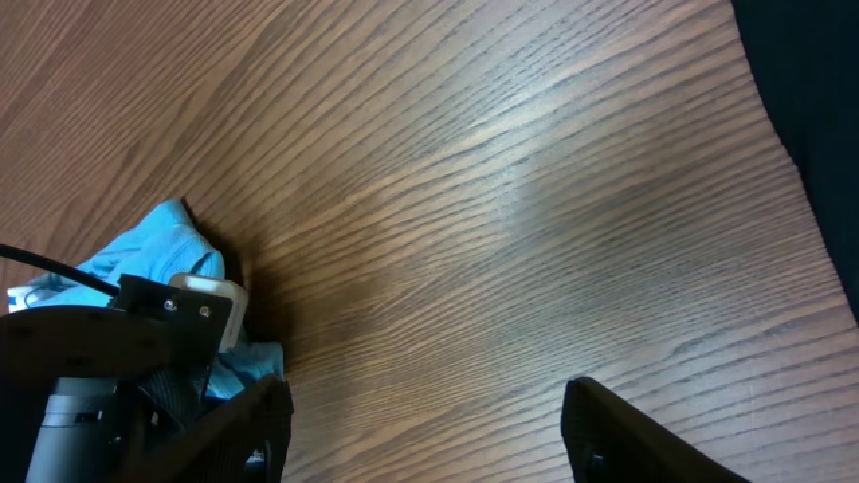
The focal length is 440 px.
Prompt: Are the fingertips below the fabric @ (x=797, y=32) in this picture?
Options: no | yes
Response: yes

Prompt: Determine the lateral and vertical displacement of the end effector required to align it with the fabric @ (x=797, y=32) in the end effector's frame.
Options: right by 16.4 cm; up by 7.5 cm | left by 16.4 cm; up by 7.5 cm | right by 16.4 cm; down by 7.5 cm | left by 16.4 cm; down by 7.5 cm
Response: right by 16.4 cm; up by 7.5 cm

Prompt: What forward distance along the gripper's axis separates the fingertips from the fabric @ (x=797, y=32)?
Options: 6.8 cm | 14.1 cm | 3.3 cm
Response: 14.1 cm

